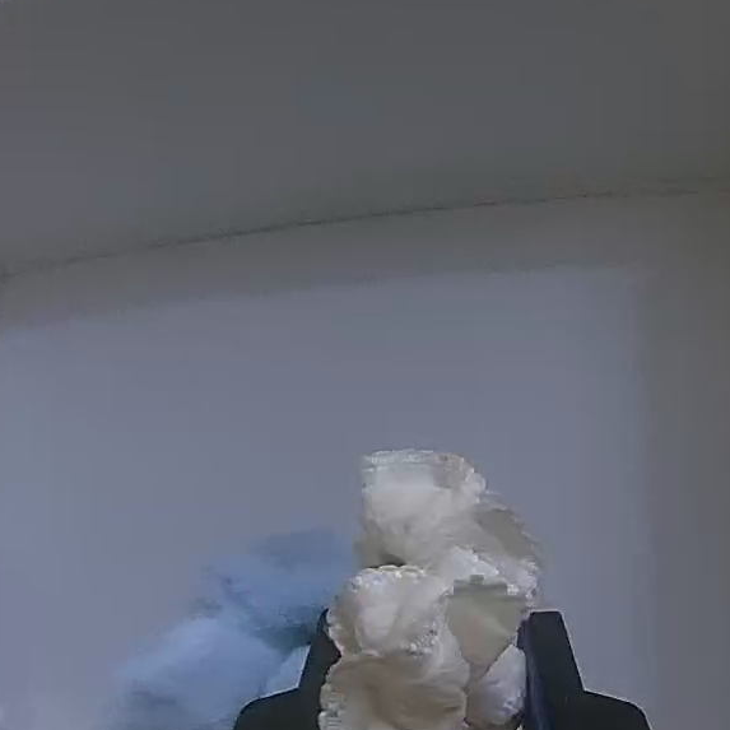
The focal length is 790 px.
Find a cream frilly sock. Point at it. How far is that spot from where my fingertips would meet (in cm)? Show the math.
Where the fingertips would meet: at (455, 655), depth ≈ 12.9 cm
Cream frilly sock: at (429, 640), depth ≈ 9.0 cm
Forward = object depth - fingertip depth = 9.0 - 12.9 = -3.9 cm
Right of the fingertips ≈ -0.3 cm
Down from the fingertips ≈ -1.3 cm
Straight-line distance = √(forward² + right² + down²) = √((-3.9)² + (-0.3)² + (-1.3)²) = 4.1 cm
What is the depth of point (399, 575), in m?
0.097
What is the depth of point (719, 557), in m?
0.188
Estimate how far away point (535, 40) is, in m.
0.166
